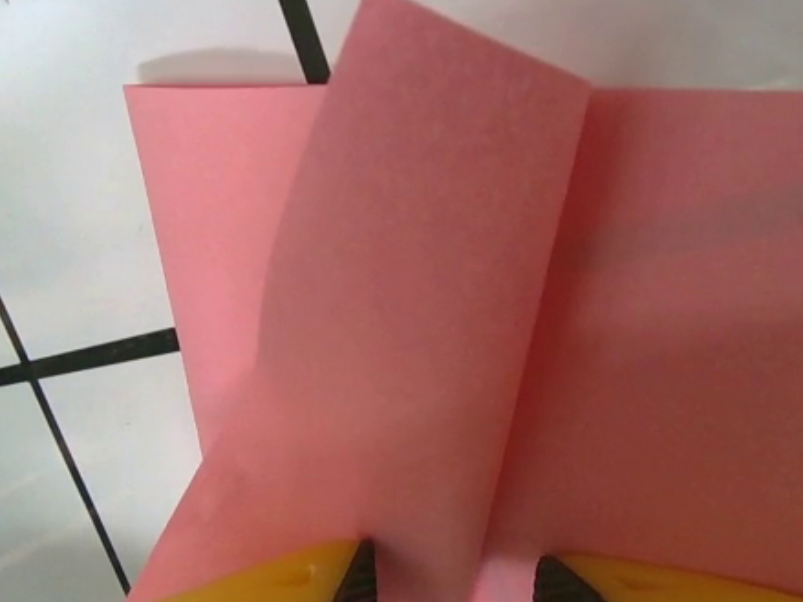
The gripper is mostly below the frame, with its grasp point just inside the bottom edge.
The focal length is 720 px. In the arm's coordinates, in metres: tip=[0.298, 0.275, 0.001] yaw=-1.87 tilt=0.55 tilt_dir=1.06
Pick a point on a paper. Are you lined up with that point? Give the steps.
Paper: pixel (697, 418)
Spot straight below the gripper: (474, 572)
Error right in the picture ≈ 0.027 m
Error up in the picture ≈ 0.031 m
Picture right, in the arm's axes = (cos(yaw), sin(yaw)) = (cos(-1.87), sin(-1.87)) = (-0.295, -0.956)
Picture up, in the arm's axes = (-sin(yaw), cos(yaw)) = (0.956, -0.295)
Move = error right × picture right + error up × picture up = 0.027 × (-0.295, -0.956) + 0.031 × (0.956, -0.295) = (0.022, -0.035) m
Target = tip + move = (0.298, 0.275) + (0.022, -0.035) = (0.320, 0.240) m
Distance to move = √(0.022² + (-0.035)²) = 0.041 m
Lined up (within 0.02 m)? 0.041 ≥ 0.02, so no
